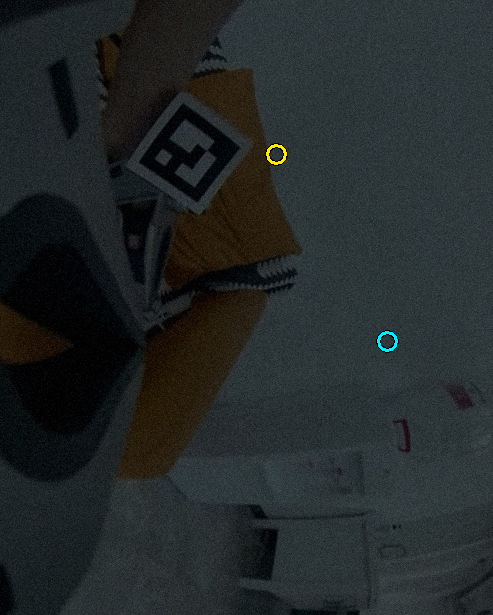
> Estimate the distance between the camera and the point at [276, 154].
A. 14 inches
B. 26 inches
B. 26 inches
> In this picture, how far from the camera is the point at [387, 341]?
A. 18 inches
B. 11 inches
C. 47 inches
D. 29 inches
D. 29 inches
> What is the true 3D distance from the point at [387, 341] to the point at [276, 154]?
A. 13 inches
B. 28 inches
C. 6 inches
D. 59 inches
B. 28 inches
